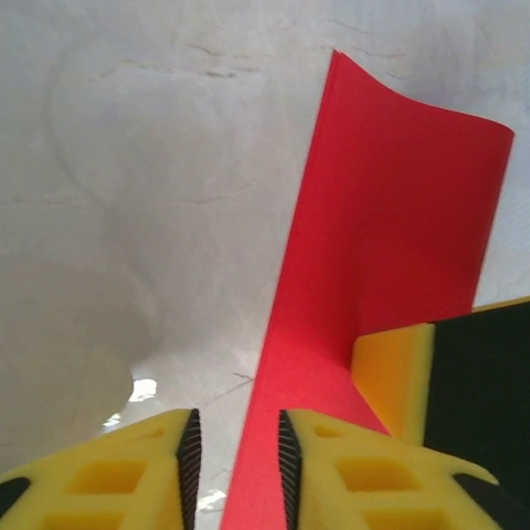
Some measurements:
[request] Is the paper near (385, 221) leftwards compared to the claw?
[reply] No
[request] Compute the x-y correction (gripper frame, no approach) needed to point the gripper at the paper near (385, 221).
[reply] Right: 51 millimetres; up: 21 millimetres
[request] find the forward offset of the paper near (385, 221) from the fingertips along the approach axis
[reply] 73 millimetres
